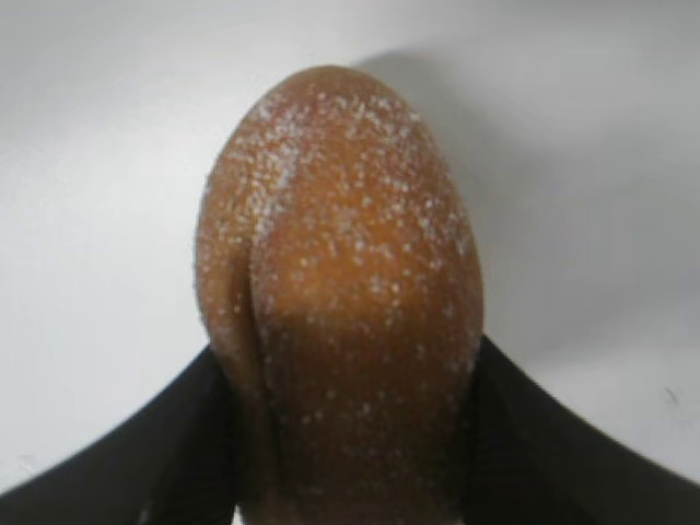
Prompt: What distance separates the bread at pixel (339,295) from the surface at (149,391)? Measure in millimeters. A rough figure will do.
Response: approx. 136 mm

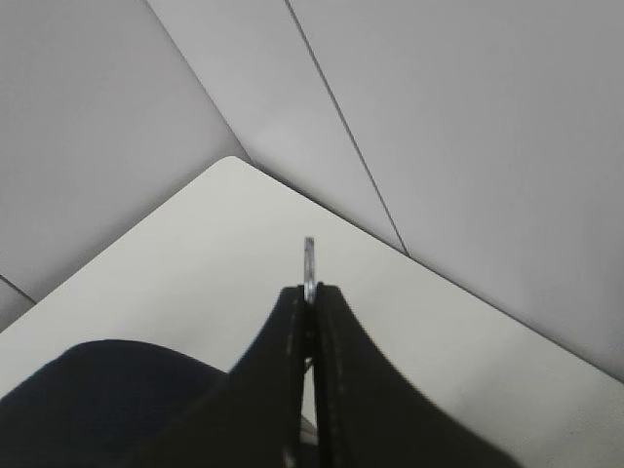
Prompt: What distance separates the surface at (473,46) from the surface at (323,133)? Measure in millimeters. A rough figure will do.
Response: approx. 220 mm

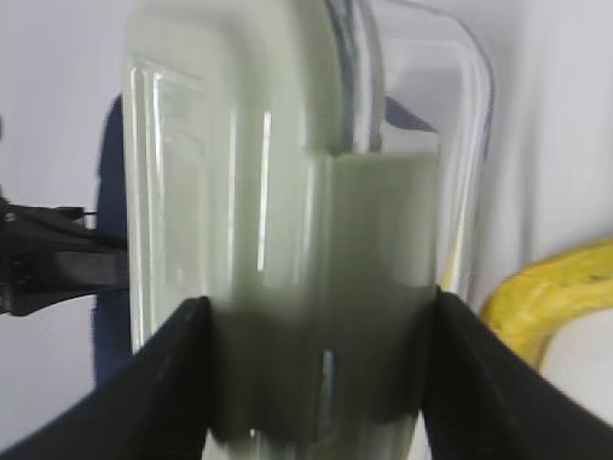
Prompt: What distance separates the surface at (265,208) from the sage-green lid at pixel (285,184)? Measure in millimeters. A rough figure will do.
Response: approx. 6 mm

